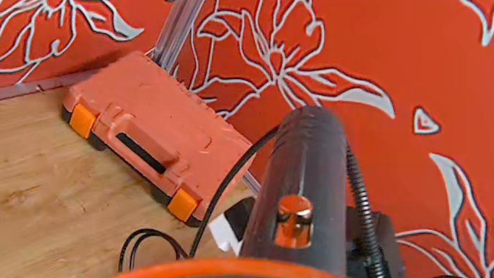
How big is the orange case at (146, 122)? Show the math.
True size ≈ 24.4 cm
Edges: (92, 76), (219, 184)
Size in pixels = sqrt((219 - 92)^2 + (184 - 76)^2) = 167 px
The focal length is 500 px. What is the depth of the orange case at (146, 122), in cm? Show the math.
Distance from the camera = focal length * true size / size in pixels = 500 * 24.4 / 167 = 73.1 cm
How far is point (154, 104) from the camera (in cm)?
77.9
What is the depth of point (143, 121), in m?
0.74
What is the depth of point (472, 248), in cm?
73.9
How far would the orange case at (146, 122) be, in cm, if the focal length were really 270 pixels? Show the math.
Distance from the camera = focal length * true size / size in pixels = 270 * 24.4 / 167 = 39.4 cm
